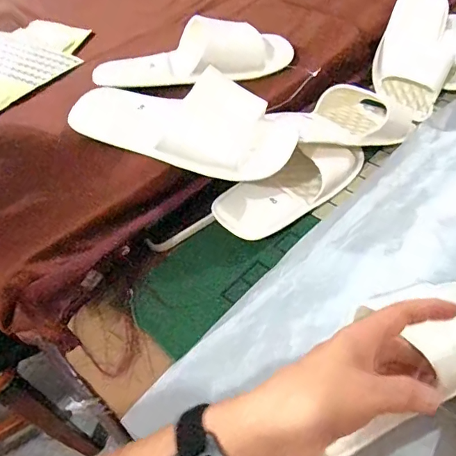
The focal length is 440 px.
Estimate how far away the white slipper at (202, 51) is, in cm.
54.9
